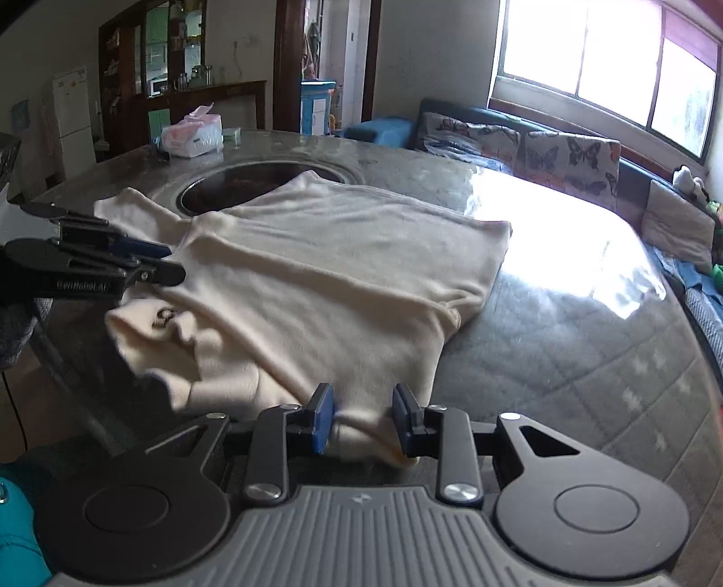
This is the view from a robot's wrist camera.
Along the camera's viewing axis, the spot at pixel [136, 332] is 0.17 m out.
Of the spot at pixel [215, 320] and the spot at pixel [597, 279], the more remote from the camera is the spot at pixel [597, 279].
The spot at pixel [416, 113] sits 1.95 m from the camera.
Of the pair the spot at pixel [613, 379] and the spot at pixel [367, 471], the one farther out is the spot at pixel [613, 379].
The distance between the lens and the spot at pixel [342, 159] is 0.55 m.
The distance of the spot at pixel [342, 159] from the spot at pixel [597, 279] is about 0.45 m.
